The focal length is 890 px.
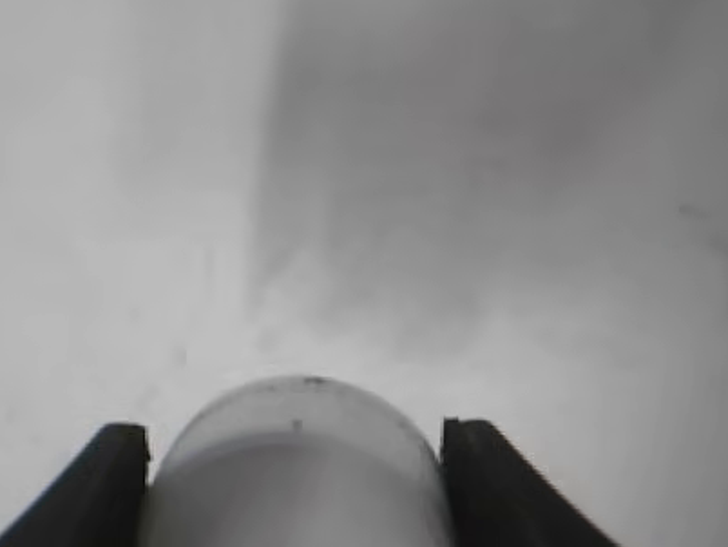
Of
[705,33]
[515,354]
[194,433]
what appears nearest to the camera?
[194,433]

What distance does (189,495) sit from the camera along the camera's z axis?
0.324ft

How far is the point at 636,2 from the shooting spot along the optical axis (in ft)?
0.456

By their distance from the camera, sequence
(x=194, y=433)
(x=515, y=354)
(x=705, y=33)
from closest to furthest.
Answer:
(x=194, y=433) → (x=705, y=33) → (x=515, y=354)

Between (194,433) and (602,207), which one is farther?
(602,207)

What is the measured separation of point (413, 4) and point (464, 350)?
6.0 cm

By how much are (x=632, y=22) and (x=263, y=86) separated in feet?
0.194

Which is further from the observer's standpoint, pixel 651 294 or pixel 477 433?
pixel 651 294

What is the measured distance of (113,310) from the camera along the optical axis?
0.171 metres

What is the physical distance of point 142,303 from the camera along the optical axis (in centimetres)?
16.9

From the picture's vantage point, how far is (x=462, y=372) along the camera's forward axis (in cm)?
16.4

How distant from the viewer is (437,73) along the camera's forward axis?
0.147 meters

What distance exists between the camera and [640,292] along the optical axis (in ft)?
0.505

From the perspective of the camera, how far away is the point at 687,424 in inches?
6.33

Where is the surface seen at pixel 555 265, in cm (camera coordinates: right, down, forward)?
(3.2, -0.1, 15.4)

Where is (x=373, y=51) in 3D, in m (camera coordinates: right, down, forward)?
(0.002, -0.036, 0.147)

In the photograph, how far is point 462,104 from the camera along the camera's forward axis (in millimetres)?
148

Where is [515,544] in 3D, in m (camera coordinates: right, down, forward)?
(0.015, 0.026, 0.087)

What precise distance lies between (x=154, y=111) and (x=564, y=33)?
0.229 ft

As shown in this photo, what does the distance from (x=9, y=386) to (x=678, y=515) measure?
5.25 inches

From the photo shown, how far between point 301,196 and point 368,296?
0.072 ft

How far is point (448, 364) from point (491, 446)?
2.22 inches
